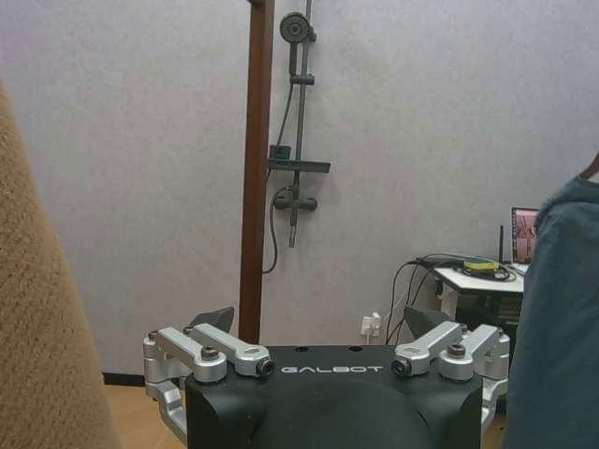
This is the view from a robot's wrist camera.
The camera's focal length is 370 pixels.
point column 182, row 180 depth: 1.7 metres
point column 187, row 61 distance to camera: 1.6 metres
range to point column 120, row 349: 1.8 metres
